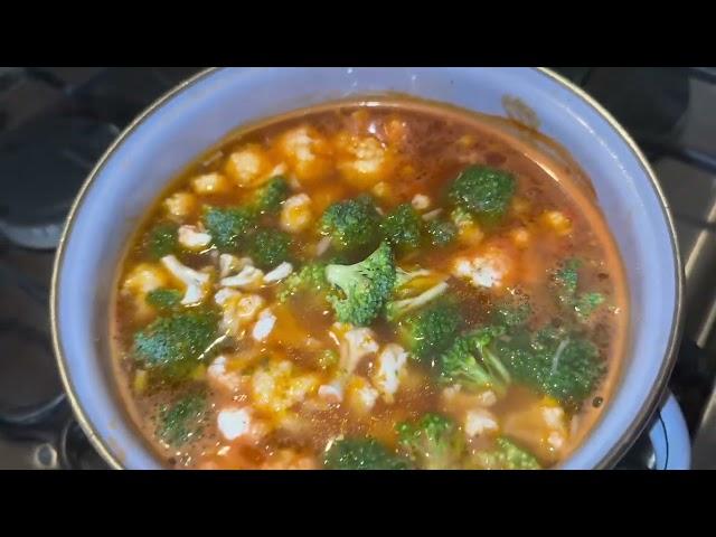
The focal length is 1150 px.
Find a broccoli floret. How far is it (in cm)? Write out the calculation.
Location: (554, 364)
Opposite edges: (495, 345), (601, 378)
Span in pixels = sqrt((601 - 495)^2 + (378 - 345)^2) = 111 px
Physical span: about 4.5 cm
Distance from the camera = focal length * physical span / span in pixels = 1150 * 4.5 / 111 = 46.6 cm
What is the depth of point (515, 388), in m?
0.463
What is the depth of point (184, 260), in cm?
50.5
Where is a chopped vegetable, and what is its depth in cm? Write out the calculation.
Location: (361, 455)
Opposite edges: (326, 453), (407, 461)
Span in pixels = sqrt((407 - 326)^2 + (461 - 453)^2) = 81 px
Physical span: about 3.2 cm
Distance from the camera = focal length * physical span / span in pixels = 1150 * 3.2 / 81 = 45.4 cm
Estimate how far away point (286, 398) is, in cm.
46.1
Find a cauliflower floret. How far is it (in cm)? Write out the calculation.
Location: (281, 386)
Opposite edges: (252, 393), (318, 378)
Span in pixels = sqrt((318 - 252)^2 + (393 - 378)^2) = 68 px
Physical span: about 2.7 cm
Distance from the camera = focal length * physical span / span in pixels = 1150 * 2.7 / 68 = 45.7 cm
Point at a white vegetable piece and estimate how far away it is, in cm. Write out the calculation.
Location: (389, 370)
Opposite edges: (384, 399), (395, 344)
Span in pixels = sqrt((395 - 384)^2 + (399 - 344)^2) = 56 px
Physical span: about 2.3 cm
Distance from the camera = focal length * physical span / span in pixels = 1150 * 2.3 / 56 = 47.2 cm
